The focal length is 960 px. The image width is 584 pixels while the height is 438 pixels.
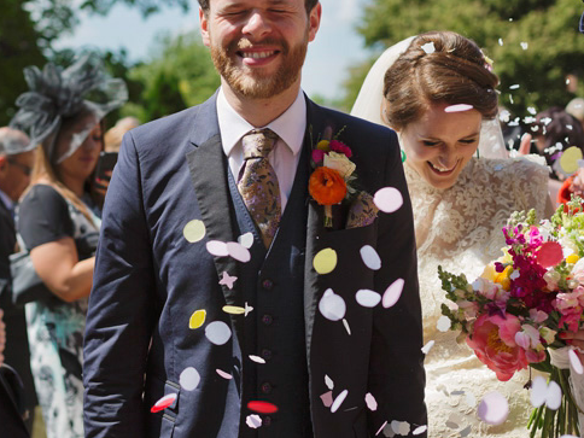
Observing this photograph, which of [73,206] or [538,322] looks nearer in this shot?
[538,322]

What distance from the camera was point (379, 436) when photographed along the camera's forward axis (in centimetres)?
269

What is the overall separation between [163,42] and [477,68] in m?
73.2

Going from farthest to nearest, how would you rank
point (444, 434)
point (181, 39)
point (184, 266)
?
point (181, 39), point (444, 434), point (184, 266)

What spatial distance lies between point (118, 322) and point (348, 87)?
39035mm

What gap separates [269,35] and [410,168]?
1.18 m

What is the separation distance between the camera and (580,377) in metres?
3.15

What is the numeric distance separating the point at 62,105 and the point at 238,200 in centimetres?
300

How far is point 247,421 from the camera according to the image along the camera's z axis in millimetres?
2533

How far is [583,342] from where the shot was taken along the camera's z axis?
3009 mm

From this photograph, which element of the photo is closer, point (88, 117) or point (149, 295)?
point (149, 295)

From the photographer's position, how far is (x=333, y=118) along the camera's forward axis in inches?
111

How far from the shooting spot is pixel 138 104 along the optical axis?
21646mm

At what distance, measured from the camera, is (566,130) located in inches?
219

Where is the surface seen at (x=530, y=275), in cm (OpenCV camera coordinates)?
(74, 18, 298)

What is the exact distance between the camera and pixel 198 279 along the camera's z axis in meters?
2.58

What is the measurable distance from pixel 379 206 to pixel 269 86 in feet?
1.48

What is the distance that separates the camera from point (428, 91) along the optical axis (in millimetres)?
3420

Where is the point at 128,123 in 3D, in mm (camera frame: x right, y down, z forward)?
(-1269, -742, 7521)

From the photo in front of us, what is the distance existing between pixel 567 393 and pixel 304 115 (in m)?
1.29

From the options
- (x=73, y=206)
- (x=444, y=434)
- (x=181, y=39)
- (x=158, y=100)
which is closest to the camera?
(x=444, y=434)

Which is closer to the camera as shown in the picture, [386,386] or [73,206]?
[386,386]

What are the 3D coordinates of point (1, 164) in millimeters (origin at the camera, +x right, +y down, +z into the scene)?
(-1954, -368, 6557)
